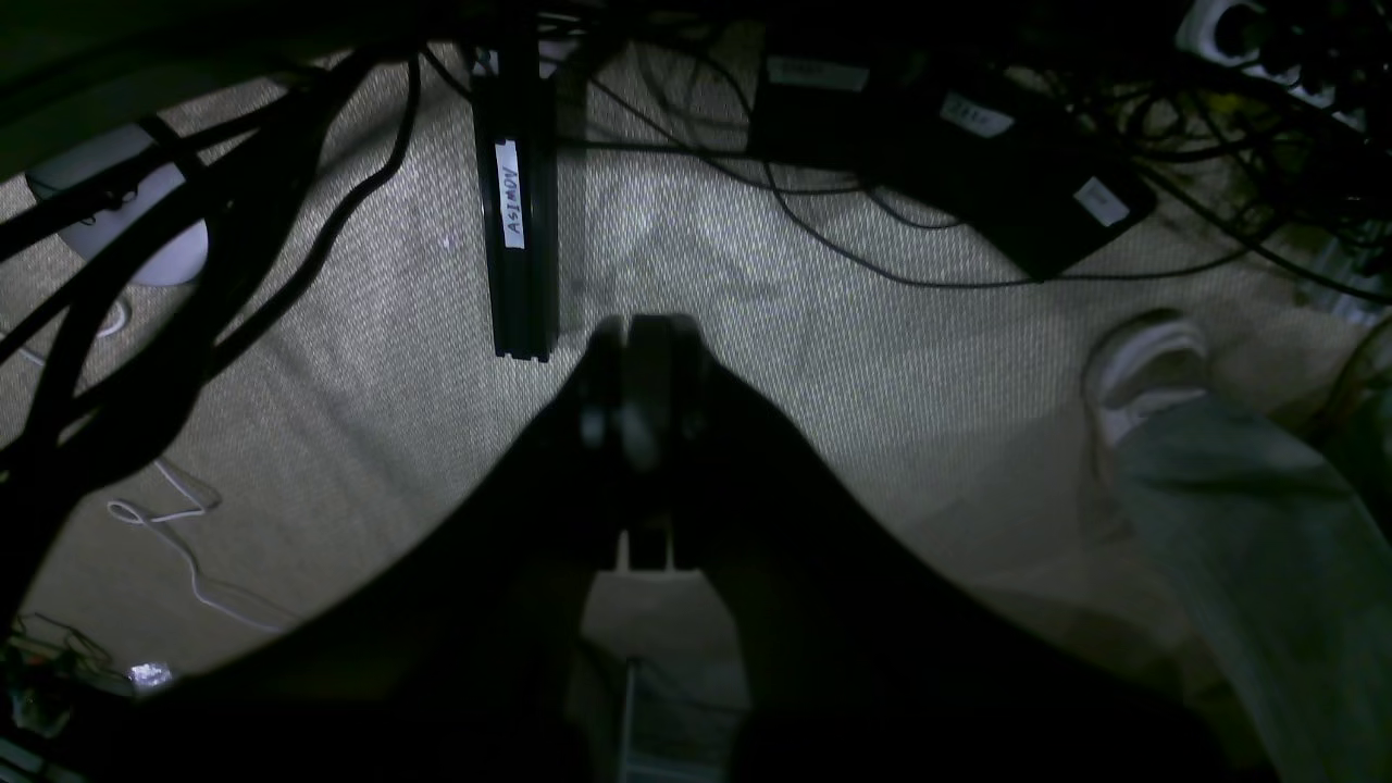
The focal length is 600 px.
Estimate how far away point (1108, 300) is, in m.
0.62
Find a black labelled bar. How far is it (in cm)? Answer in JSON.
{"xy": [517, 207], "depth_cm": 55.7}
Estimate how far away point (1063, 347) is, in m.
0.66
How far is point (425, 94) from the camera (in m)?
0.56
